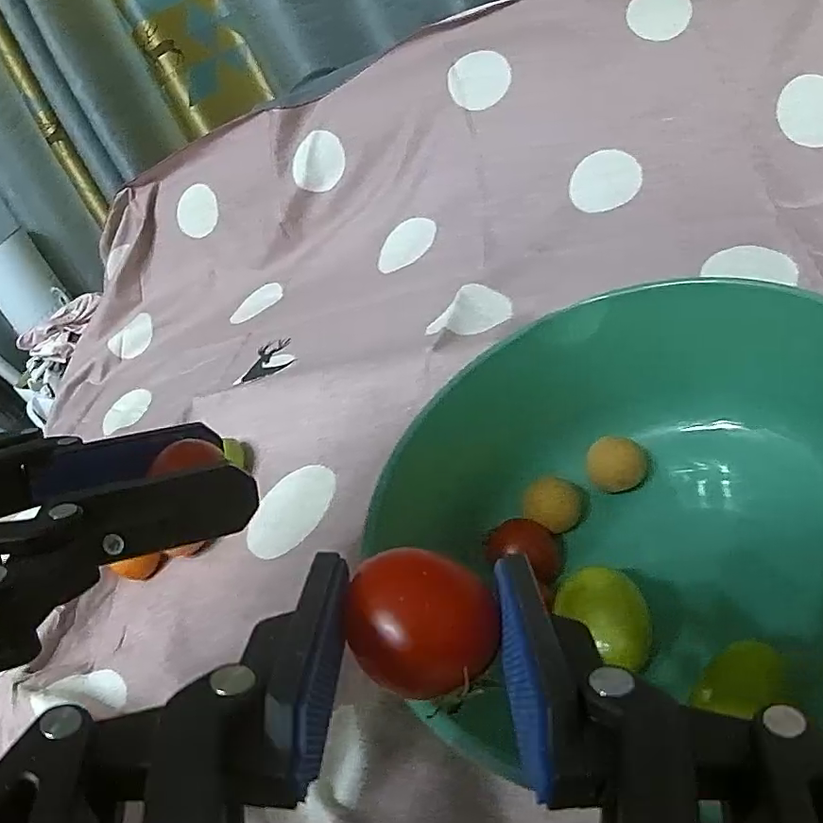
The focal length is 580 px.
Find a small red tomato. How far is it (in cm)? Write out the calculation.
Position in the image: (520, 535)
Endpoints: (488, 534), (563, 559)
Apparent size = √((563 - 488)² + (559 - 534)²) = 79 px
Actual size ≈ 3.4 cm
Depth = focal length · actual size / apparent size = 580 · 3.4 / 79 = 25.0 cm
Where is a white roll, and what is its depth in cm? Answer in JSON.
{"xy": [16, 275], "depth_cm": 104.4}
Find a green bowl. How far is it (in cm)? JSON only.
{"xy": [803, 509], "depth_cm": 20.1}
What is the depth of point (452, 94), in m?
0.529
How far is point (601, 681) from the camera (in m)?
0.077
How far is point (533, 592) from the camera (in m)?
0.103
